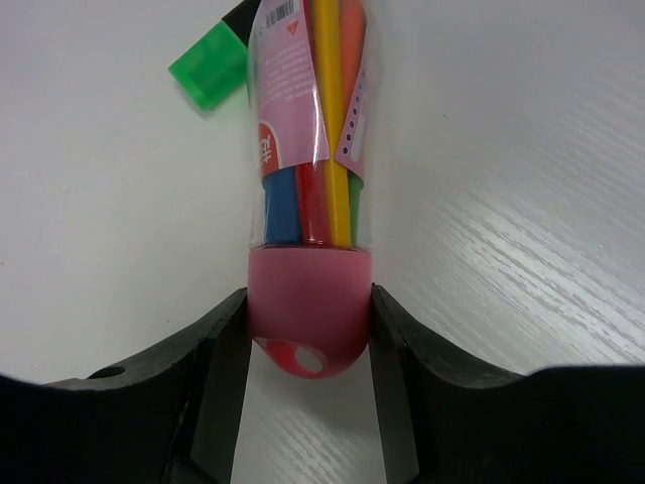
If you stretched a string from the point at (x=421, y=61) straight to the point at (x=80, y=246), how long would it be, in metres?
~0.173m
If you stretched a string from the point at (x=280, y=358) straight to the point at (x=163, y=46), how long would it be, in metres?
~0.158m
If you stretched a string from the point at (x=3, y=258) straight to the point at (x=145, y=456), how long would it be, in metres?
~0.188m
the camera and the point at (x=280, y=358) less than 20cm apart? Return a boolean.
True
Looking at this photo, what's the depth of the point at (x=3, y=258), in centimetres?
~19.5cm
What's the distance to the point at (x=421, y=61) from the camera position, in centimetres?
~15.9cm
